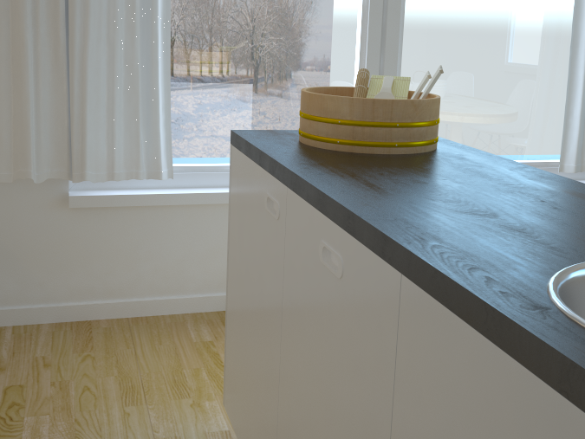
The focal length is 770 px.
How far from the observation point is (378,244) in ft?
3.89

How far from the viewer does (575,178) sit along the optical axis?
12.8 feet

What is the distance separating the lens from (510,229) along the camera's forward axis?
122 cm

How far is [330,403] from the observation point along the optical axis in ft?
4.70

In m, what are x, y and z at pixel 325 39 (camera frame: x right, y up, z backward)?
(0.15, 0.80, -3.37)

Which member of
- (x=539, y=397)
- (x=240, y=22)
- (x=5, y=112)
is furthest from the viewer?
(x=240, y=22)

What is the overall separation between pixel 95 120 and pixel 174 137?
411 millimetres

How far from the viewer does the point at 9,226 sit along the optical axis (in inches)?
122

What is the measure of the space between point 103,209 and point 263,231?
1.49 m

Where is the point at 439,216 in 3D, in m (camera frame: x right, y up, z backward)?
(0.25, 0.00, -1.28)

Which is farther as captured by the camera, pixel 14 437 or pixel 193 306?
pixel 193 306

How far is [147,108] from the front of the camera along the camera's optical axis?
121 inches

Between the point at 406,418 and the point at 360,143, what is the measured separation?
0.91 meters

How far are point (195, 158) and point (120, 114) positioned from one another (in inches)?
17.4

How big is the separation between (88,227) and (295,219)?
1.79 m

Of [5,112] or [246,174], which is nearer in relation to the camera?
[246,174]

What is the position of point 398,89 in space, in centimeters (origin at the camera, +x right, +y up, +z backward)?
(30, 37, -216)

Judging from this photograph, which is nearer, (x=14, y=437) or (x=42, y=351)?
(x=14, y=437)

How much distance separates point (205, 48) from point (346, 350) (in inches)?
85.4

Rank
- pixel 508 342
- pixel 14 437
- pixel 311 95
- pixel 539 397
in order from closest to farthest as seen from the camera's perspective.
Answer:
pixel 539 397 → pixel 508 342 → pixel 311 95 → pixel 14 437

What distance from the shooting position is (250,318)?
2028 mm

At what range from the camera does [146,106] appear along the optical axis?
3.07 m

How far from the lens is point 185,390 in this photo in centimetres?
271
